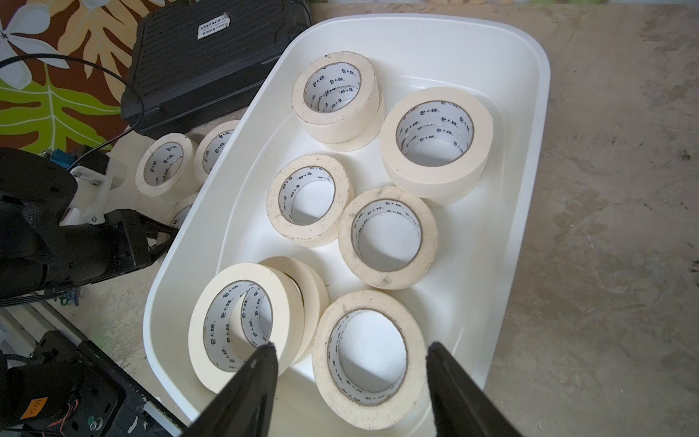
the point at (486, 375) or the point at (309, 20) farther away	The point at (309, 20)
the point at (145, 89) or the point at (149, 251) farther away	The point at (145, 89)
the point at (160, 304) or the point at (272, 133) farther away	The point at (272, 133)
